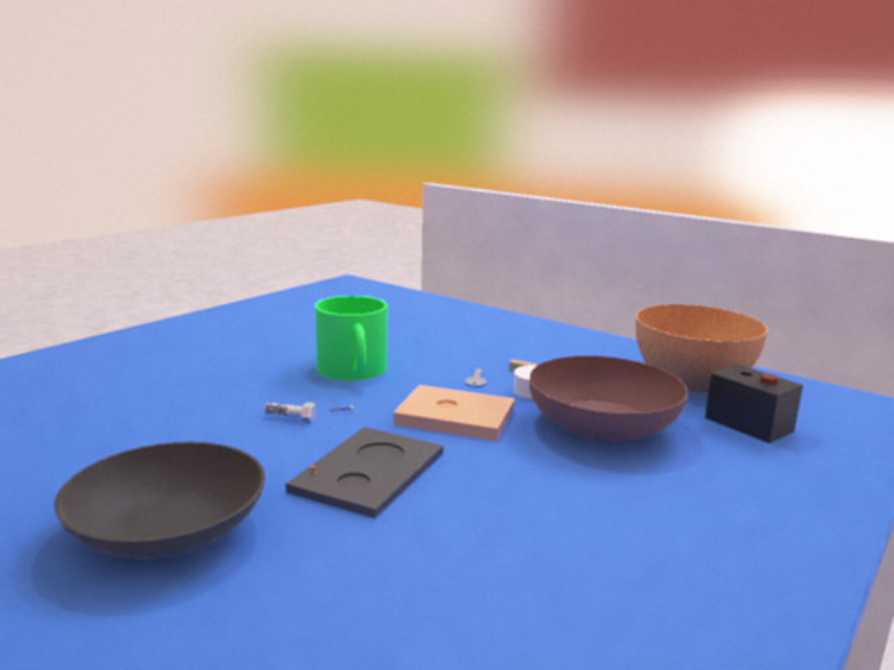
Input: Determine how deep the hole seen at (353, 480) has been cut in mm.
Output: 3 mm.
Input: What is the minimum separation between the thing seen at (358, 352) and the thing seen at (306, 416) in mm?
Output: 88 mm.
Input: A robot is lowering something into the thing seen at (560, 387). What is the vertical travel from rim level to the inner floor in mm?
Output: 44 mm.
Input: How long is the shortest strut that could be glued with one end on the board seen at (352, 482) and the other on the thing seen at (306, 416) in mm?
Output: 60 mm.
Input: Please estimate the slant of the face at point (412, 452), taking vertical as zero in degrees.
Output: 90 deg.
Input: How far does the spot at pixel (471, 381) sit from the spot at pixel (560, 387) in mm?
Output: 112 mm.
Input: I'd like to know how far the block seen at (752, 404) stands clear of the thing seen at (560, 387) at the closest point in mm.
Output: 40 mm.
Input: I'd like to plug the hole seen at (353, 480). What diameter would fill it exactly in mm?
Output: 29 mm.
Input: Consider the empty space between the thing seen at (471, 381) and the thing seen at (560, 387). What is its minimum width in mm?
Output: 86 mm.
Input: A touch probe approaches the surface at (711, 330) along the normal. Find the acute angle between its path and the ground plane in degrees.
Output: 15 deg.
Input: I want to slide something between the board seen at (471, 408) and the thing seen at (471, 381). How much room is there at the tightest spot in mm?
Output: 49 mm.
